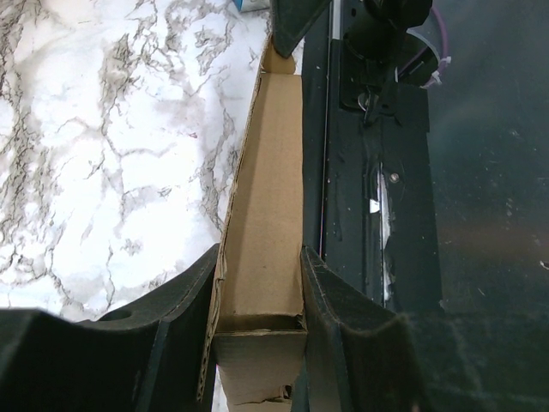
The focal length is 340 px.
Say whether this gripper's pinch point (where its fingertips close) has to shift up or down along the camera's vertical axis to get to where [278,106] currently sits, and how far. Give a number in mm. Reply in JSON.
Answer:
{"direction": "up", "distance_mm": 84}

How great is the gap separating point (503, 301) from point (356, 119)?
9.87 inches

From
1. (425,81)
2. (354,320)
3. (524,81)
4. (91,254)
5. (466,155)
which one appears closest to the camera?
(354,320)

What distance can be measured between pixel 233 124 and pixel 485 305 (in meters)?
0.323

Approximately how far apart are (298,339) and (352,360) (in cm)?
6.3

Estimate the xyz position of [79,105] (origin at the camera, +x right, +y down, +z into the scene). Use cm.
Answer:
(-20.3, -10.8, 34.2)

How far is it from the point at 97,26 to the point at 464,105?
0.457 metres

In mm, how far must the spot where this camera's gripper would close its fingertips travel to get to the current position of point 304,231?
194

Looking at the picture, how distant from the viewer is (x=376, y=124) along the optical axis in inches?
15.55

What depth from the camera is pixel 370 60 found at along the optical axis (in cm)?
41.4

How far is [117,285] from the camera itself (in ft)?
0.950

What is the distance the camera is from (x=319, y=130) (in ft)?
1.264

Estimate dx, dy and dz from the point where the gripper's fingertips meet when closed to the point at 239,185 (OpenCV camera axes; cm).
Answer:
(-1.1, -3.0, 0.8)

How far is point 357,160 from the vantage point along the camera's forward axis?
376 millimetres

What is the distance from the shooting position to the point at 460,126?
16.39 inches

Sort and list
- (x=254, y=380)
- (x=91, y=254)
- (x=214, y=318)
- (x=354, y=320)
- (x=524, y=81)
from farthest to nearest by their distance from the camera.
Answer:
(x=524, y=81) → (x=91, y=254) → (x=254, y=380) → (x=214, y=318) → (x=354, y=320)

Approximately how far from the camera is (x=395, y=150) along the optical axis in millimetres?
386

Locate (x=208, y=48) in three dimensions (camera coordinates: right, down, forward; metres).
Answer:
(-0.081, -0.191, 0.395)

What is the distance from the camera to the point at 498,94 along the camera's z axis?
44.7 centimetres

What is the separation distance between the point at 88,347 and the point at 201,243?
0.897ft

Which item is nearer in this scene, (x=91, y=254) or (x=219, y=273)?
(x=219, y=273)

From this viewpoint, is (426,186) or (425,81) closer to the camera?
(426,186)

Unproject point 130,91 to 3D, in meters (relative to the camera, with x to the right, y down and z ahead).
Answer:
(-0.157, -0.127, 0.358)

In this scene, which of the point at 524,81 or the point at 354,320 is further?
the point at 524,81

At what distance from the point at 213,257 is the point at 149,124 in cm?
26.8

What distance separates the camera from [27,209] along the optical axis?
0.298 metres

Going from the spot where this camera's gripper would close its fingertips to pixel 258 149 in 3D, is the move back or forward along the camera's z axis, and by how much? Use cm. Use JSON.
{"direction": "forward", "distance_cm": 2.9}
